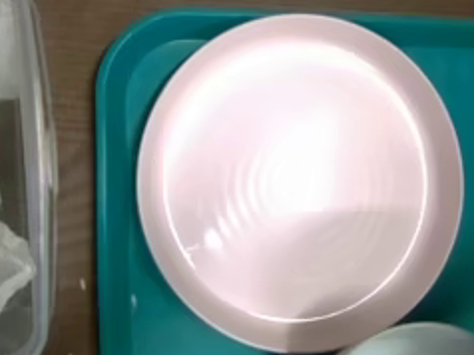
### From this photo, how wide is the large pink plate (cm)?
18.7cm

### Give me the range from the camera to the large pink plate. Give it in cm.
37.7cm

